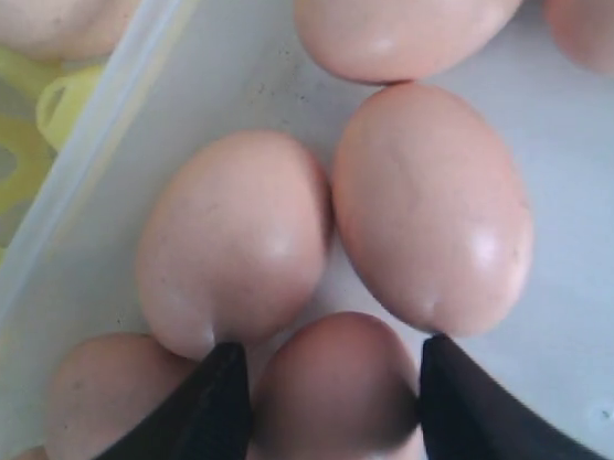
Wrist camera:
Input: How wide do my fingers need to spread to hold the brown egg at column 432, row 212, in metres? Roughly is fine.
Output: 0.04 metres.
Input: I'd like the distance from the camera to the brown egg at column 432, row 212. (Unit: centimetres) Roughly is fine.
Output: 10 centimetres.
